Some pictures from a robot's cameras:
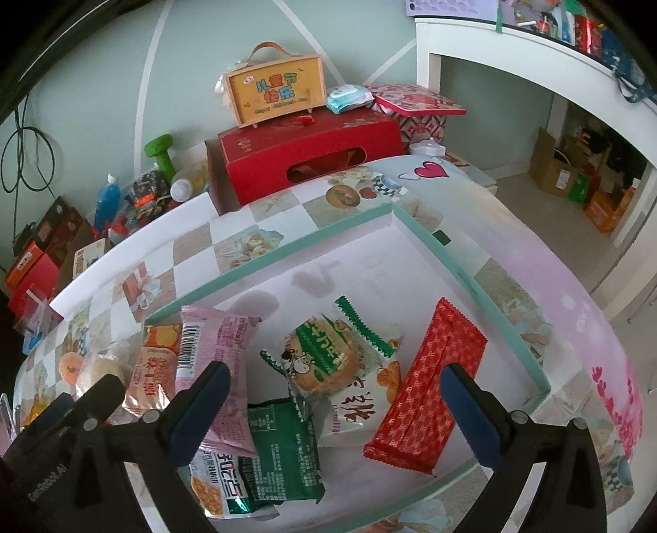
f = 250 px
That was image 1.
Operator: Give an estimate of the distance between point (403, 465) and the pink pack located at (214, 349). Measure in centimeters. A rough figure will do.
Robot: 14cm
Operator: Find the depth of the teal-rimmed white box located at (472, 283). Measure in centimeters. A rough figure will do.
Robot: 18cm
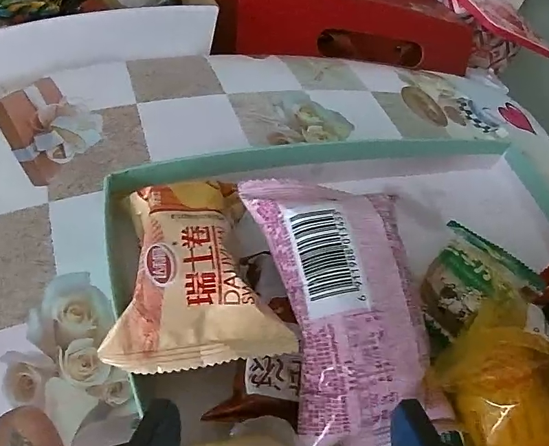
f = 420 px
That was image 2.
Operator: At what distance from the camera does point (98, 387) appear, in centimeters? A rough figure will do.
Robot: 15cm
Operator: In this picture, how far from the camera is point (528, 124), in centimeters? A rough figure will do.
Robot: 41cm
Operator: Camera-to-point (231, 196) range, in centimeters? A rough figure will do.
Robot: 19cm
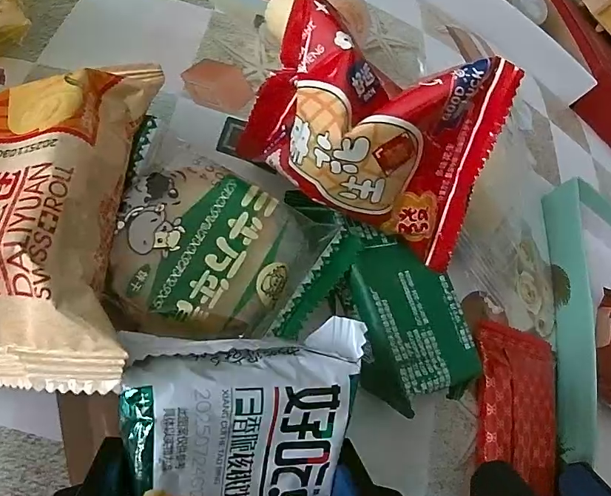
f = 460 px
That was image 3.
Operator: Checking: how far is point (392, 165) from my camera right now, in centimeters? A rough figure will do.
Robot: 12cm
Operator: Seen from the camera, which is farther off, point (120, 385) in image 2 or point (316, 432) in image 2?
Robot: Point (120, 385) in image 2
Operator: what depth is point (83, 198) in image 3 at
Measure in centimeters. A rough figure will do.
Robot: 9cm
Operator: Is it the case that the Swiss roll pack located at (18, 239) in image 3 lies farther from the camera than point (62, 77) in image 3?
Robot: No
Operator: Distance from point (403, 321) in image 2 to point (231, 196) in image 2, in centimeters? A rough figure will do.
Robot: 10cm
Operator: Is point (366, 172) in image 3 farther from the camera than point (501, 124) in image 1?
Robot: No
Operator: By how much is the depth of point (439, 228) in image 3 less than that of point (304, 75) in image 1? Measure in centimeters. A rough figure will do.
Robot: 24cm
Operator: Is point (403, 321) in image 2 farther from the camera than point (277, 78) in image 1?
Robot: No
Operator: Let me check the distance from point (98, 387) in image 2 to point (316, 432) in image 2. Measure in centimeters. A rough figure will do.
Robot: 9cm
